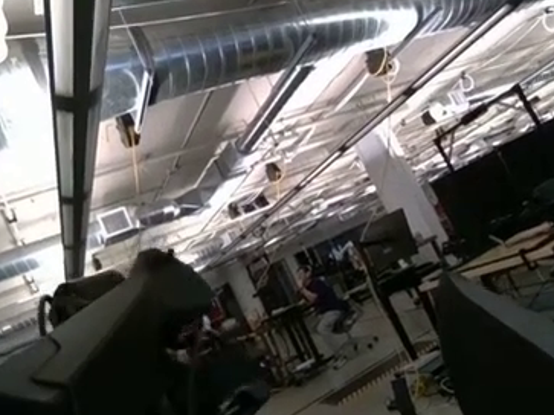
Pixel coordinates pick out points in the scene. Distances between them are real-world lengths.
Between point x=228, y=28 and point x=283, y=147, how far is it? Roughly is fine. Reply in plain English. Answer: Just about 2.6 metres.
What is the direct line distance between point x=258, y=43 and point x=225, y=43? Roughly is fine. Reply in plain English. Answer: That's roughly 0.2 metres.
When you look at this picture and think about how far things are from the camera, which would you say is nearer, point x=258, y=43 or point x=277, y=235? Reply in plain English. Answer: point x=258, y=43
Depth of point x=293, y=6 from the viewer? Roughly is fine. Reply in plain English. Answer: Roughly 2.8 metres.
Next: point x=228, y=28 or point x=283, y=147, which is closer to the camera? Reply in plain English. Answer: Point x=228, y=28 is closer to the camera.
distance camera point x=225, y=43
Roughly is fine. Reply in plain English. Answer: Around 2.6 metres.
